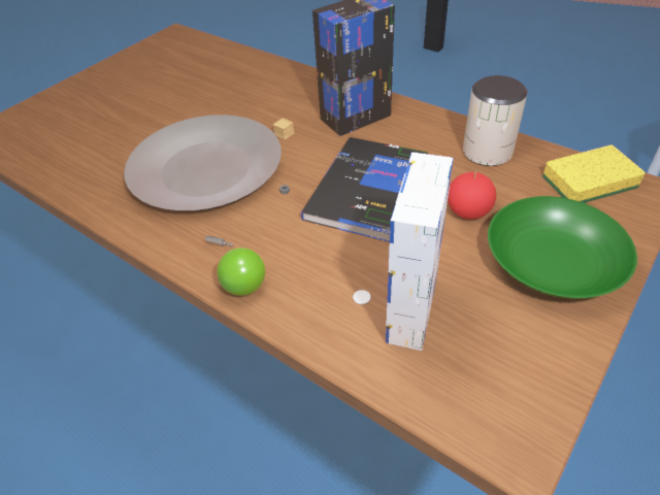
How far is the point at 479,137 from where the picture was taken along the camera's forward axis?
767 millimetres

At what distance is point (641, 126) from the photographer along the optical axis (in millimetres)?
2095

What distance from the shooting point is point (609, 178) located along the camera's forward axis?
0.722 m

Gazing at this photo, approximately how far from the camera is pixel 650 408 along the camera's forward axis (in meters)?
1.301

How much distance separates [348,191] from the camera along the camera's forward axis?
751mm

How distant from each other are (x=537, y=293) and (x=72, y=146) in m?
0.748

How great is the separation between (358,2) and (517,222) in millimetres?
391

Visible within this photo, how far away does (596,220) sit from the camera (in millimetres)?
672

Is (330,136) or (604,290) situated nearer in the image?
(604,290)

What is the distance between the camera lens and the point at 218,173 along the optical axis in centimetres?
81.2

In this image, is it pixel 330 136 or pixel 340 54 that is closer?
pixel 340 54

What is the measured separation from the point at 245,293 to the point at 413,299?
20.6 cm

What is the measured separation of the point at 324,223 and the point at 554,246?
29.5cm

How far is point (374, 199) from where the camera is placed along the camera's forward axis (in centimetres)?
73.6

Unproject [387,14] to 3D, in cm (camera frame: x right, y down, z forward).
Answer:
(8.2, -33.4, 77.4)

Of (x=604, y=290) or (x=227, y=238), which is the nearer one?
(x=604, y=290)

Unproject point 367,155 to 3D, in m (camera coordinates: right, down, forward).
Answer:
(0.056, -0.138, 0.806)
